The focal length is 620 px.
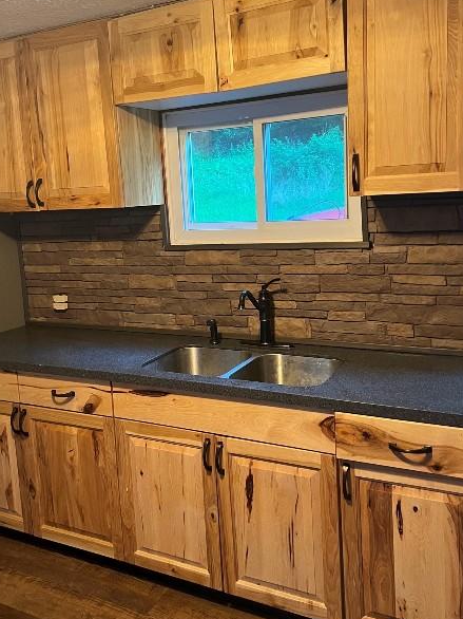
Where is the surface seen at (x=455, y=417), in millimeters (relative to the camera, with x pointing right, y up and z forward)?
(620, -299, 1739)

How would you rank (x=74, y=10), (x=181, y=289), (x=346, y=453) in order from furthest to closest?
(x=181, y=289)
(x=74, y=10)
(x=346, y=453)

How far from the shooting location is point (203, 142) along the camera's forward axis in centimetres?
276

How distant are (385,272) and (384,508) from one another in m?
0.89

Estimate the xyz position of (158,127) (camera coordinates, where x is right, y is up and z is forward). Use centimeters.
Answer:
(-33, 82, 274)

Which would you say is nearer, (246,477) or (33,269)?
(246,477)

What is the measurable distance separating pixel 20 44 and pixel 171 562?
2195 mm

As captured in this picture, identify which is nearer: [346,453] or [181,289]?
[346,453]

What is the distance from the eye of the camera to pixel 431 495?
1.84 metres

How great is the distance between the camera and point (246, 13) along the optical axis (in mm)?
2108

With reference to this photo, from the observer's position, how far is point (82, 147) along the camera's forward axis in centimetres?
255

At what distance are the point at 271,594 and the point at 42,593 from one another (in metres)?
0.92

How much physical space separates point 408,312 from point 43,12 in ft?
5.92

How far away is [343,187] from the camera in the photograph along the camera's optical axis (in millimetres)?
2492

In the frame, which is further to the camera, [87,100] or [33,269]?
[33,269]

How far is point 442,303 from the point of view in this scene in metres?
2.29

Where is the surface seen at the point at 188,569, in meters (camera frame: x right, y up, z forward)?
(-0.16, -0.96, 2.32)

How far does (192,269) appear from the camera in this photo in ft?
9.17

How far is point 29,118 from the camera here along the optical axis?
263 centimetres

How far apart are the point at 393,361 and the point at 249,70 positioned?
1170 millimetres

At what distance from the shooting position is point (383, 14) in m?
1.92

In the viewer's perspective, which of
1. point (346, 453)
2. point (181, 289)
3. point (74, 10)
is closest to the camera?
point (346, 453)

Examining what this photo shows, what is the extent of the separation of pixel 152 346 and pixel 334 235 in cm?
91
